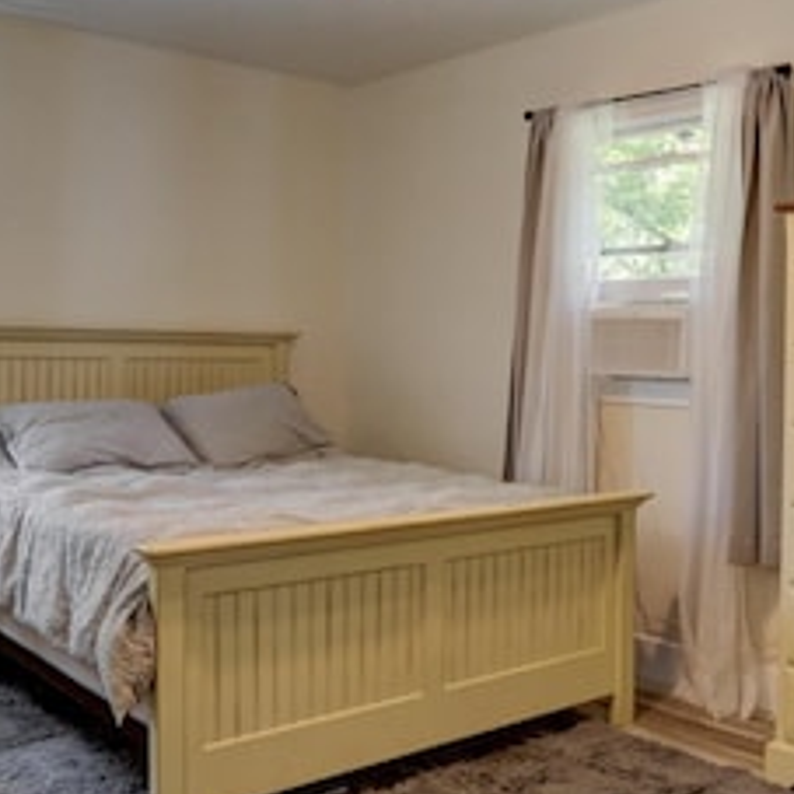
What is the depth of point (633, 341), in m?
3.908
